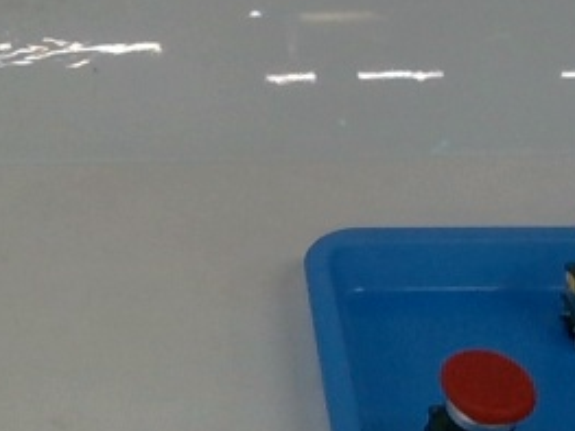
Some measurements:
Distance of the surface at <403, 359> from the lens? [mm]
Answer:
486 mm, roughly.
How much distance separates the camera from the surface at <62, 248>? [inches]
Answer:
I'd estimate 22.1 in.
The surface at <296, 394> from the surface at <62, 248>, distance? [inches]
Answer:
About 7.6 in apart.
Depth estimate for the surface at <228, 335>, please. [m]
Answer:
Somewhere near 0.499 m.
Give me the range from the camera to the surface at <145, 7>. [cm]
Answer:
I'd say 64.2 cm.
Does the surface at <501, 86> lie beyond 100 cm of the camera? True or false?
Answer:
false
